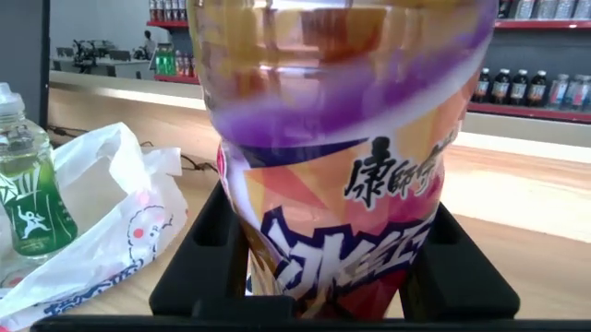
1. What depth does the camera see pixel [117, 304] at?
approx. 34.4 centimeters
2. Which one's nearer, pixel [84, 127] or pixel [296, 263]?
pixel [296, 263]
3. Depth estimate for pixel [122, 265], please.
approx. 37.0 centimeters
